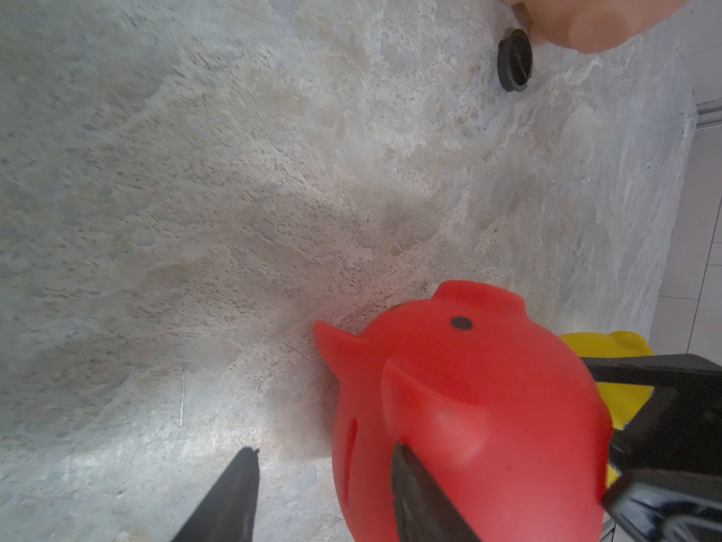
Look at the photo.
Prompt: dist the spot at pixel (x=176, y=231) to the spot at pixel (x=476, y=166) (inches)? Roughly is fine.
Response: about 7 inches

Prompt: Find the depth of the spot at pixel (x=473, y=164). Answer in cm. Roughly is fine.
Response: about 21 centimetres

